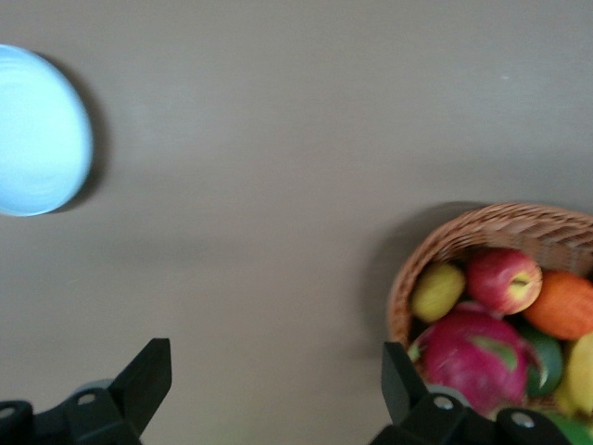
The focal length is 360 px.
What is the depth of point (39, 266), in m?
0.494
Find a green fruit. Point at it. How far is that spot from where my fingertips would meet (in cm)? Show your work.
Where the fingertips would meet: pixel (276, 362), depth ≈ 16.4 cm
Green fruit: pixel (435, 296), depth ≈ 38.3 cm
Forward = object depth − fingertip depth = 38.3 − 16.4 = 21.9 cm
Right of the fingertips ≈ 15.6 cm
Down from the fingertips ≈ 1.2 cm
Distance = √(forward² + right² + down²) = √(21.9² + 15.6² + 1.2²) = 26.9 cm
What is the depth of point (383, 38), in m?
0.389
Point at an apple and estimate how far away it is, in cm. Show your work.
Location: (503, 277)
Edge pixels: (504, 247), (504, 313)
Apparent span = 313 − 247 = 66 px
Actual span ≈ 6.9 cm
Depth = focal length × actual span ÷ apparent span = 360 × 6.9 ÷ 66 = 37.6 cm
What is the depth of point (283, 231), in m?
0.452
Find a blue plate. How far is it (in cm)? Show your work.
Location: (46, 134)
Edge pixels: (46, 61), (46, 211)
Apparent span = 211 − 61 = 150 px
Actual span ≈ 17.8 cm
Depth = focal length × actual span ÷ apparent span = 360 × 17.8 ÷ 150 = 42.7 cm
